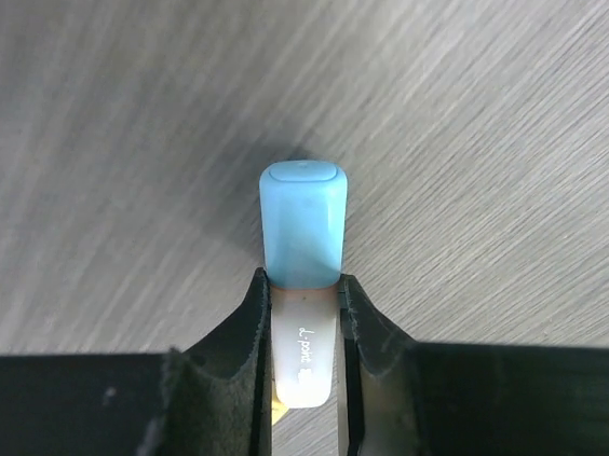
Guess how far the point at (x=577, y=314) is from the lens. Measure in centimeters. 18.3 centimeters.
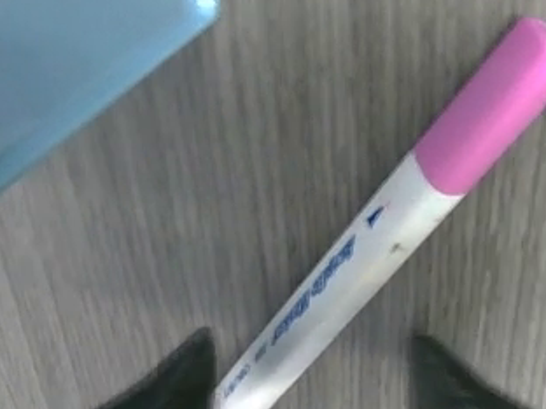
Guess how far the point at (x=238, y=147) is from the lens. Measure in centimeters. 13.9 centimeters.
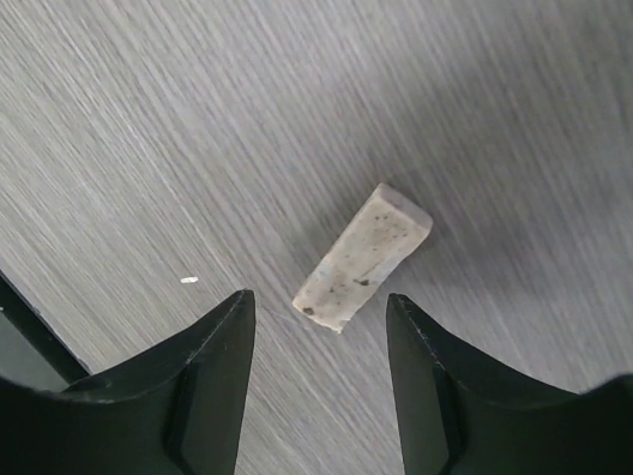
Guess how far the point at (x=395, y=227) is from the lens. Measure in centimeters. 14.2 centimeters.
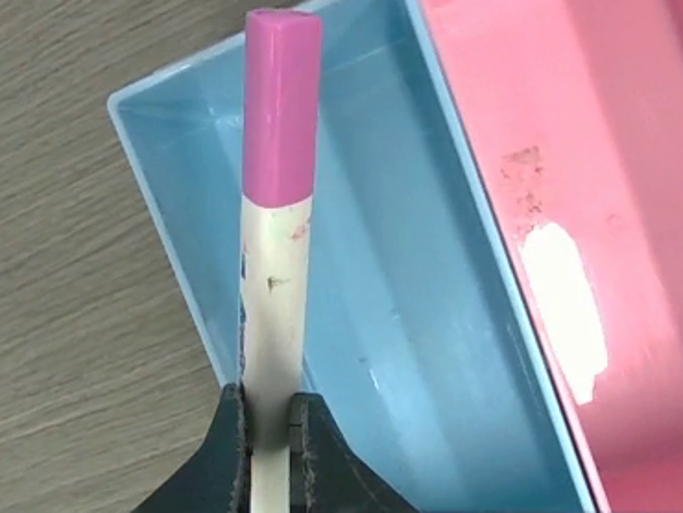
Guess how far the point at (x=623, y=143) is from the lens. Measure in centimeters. 22.4 centimeters.
